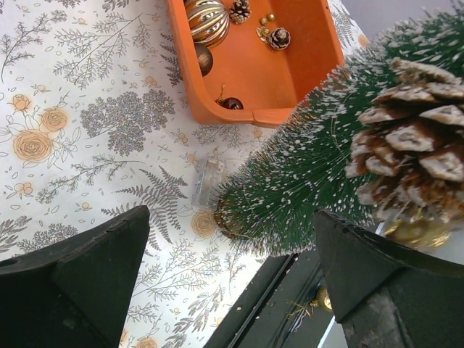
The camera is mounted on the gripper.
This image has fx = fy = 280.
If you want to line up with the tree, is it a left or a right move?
Right, judging by the image.
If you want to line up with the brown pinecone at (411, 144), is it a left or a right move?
Right, judging by the image.
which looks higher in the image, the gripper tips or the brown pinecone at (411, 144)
In the image, the brown pinecone at (411, 144) appears higher than the gripper tips.
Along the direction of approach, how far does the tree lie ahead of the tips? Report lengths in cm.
4.4 centimetres forward.
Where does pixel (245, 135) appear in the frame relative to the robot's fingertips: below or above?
Pixel (245, 135) appears above the robot's fingertips in the frame.
